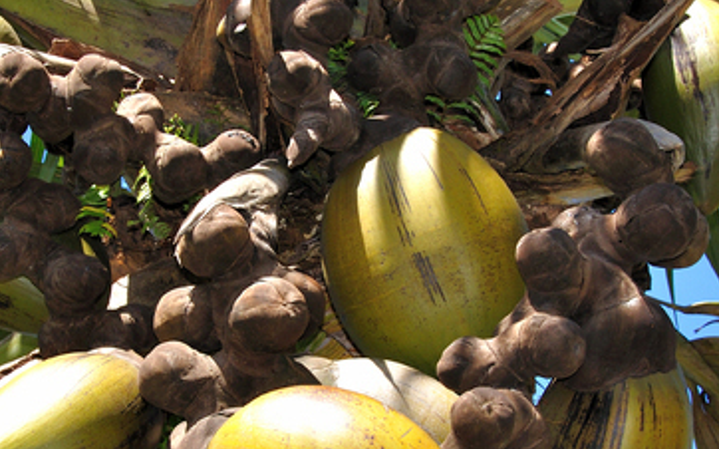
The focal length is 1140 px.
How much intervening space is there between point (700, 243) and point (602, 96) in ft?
1.56

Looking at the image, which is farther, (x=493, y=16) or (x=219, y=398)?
(x=493, y=16)

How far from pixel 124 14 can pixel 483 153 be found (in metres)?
0.79

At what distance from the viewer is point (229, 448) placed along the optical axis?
1.27 meters

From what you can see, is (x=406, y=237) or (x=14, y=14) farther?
(x=14, y=14)

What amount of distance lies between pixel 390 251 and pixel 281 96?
313 millimetres

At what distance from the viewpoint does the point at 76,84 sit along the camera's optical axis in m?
1.74

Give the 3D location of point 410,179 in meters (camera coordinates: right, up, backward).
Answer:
(0.07, 0.06, -1.68)

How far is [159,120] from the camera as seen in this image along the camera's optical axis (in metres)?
1.86

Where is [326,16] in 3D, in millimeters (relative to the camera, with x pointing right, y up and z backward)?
(-53, 332, -1845)

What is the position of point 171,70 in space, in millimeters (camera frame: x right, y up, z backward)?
(-374, 305, -2271)

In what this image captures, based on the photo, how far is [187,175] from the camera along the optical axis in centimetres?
174

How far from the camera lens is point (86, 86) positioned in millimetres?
1740

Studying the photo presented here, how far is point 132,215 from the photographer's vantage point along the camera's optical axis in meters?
2.03

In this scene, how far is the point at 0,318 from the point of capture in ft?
6.58

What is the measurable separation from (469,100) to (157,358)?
862 mm

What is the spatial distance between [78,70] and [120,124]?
0.35ft

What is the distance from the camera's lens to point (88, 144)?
5.69 feet

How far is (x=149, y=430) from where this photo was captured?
163 cm

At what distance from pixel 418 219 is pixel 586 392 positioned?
0.34 m

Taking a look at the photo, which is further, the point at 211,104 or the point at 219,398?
the point at 211,104
